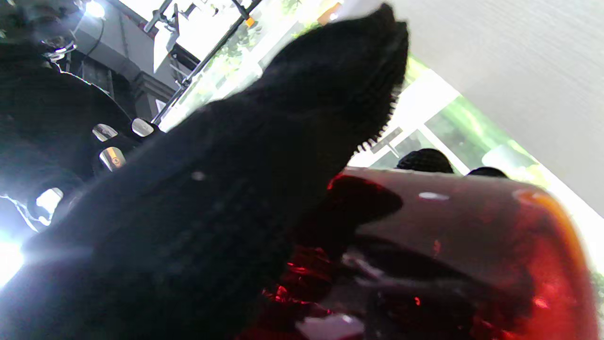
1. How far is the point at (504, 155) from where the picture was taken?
42.7 centimeters.
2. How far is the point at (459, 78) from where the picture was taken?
43.6 centimeters.
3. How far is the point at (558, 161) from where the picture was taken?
34.1 centimeters.
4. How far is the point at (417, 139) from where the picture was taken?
51.0 centimeters.
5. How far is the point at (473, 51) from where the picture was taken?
35.2 centimeters.
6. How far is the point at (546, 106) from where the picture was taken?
29.5 centimeters.
